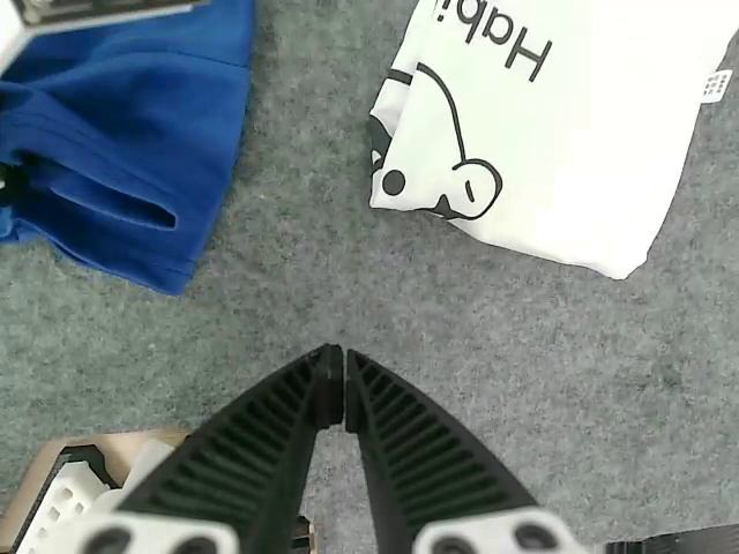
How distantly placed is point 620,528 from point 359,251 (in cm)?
23.4

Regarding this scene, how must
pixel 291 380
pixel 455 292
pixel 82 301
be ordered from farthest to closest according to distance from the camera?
pixel 455 292
pixel 82 301
pixel 291 380

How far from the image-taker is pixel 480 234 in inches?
9.55

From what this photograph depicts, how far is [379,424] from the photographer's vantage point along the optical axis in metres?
0.10

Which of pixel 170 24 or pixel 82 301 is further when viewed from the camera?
pixel 82 301

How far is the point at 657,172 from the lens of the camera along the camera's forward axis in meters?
0.24

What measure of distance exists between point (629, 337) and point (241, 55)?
246mm

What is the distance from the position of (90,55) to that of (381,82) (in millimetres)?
121

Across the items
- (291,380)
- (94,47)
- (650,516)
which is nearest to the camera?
(291,380)

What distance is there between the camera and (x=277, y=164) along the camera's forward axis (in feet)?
0.79

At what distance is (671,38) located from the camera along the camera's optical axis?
0.24 metres

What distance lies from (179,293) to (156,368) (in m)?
0.04

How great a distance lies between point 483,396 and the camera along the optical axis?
0.28 metres

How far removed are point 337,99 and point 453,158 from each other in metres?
0.06

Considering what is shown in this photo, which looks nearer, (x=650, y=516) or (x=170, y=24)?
(x=170, y=24)

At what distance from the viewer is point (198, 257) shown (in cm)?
23.8

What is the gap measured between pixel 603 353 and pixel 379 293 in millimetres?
133

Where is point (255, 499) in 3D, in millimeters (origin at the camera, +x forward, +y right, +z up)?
(82, -19, -35)

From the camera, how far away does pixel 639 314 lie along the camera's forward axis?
29.1 cm

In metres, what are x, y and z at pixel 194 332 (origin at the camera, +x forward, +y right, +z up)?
(0.246, -0.088, -0.026)

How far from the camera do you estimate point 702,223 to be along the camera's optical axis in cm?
29.0

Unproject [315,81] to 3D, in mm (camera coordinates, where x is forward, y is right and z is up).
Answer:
(236, -29, 89)

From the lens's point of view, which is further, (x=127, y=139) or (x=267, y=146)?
(x=267, y=146)
